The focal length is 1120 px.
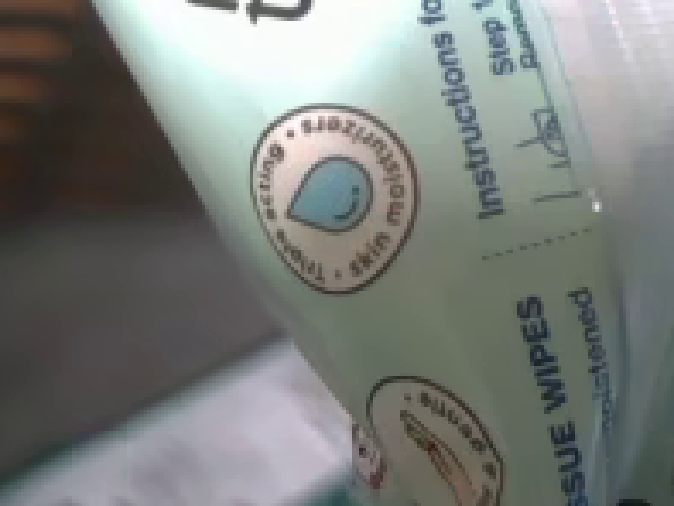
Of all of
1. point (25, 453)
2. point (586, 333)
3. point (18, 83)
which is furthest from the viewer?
point (25, 453)

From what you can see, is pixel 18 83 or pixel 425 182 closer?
pixel 425 182

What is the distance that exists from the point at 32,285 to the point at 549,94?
332 millimetres

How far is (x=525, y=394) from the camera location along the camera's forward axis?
0.275ft

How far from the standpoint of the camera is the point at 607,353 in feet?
0.278

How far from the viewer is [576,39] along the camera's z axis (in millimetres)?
86

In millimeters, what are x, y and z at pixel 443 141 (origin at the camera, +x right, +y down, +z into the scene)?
(8, -9, 85)

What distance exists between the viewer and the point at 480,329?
0.276 ft

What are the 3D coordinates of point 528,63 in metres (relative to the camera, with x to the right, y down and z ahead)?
(0.015, -0.015, 0.085)

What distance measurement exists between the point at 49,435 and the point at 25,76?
12.3 centimetres

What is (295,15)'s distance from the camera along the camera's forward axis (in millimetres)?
88

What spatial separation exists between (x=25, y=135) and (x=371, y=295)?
0.280 metres

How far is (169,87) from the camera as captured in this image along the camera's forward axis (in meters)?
0.091

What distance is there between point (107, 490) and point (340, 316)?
11.92 inches

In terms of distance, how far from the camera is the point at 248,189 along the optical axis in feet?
0.290

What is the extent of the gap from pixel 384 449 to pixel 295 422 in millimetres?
322

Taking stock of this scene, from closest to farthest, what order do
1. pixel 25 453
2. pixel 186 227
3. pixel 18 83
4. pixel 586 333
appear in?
pixel 586 333 < pixel 18 83 < pixel 25 453 < pixel 186 227

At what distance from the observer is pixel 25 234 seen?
0.396 metres

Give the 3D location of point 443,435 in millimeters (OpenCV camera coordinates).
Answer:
(8, 14, 85)

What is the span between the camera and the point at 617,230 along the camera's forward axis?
3.36 inches

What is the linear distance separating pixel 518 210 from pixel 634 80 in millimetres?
15

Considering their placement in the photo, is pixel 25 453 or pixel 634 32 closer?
pixel 634 32
